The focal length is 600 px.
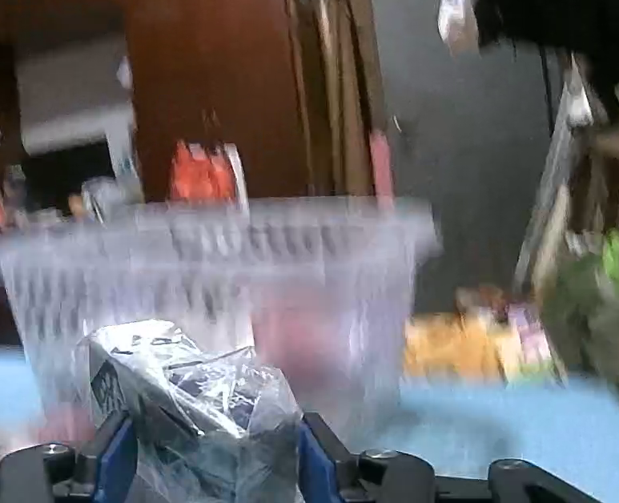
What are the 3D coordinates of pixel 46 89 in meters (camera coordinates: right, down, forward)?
(-1.482, -0.956, 3.111)

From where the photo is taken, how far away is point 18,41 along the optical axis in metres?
2.75

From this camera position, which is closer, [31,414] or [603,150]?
[31,414]

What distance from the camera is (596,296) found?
2.862 feet

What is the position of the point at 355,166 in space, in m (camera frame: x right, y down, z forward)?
(0.215, -0.386, 2.696)

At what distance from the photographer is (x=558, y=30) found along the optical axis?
42.57 inches

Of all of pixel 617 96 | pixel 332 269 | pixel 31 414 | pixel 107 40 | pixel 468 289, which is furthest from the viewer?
pixel 107 40

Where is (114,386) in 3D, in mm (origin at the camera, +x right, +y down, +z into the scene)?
(-45, 32, 133)

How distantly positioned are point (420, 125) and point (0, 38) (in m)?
2.14

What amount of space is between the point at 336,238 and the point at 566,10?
95.3 centimetres

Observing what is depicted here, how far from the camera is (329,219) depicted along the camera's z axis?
17.04 inches

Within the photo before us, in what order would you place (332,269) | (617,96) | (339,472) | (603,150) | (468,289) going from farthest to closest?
(468,289) > (603,150) > (617,96) > (332,269) > (339,472)

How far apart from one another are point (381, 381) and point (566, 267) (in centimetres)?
57.9

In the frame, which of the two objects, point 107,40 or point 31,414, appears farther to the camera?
point 107,40

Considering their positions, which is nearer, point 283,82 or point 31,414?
point 31,414

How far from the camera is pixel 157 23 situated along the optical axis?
2.46 m

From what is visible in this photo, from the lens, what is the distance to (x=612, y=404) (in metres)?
0.36

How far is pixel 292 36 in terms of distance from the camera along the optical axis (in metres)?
2.36

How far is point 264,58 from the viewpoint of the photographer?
238.2cm

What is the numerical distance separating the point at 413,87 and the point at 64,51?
1.91 metres

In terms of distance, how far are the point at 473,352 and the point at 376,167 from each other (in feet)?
5.94

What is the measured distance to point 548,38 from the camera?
1.10 meters

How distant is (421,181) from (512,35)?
1.50 meters
